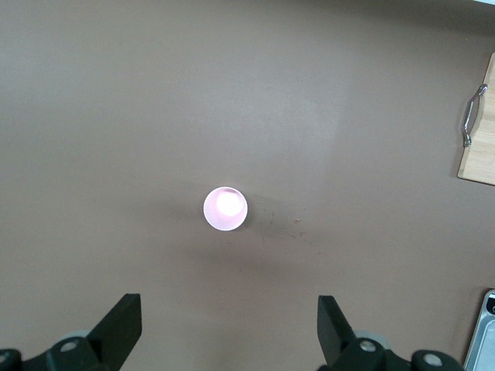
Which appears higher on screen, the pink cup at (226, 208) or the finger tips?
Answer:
In the photo, the pink cup at (226, 208) appears higher than the finger tips.
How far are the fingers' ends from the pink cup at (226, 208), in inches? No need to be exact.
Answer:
Looks like 17 inches.
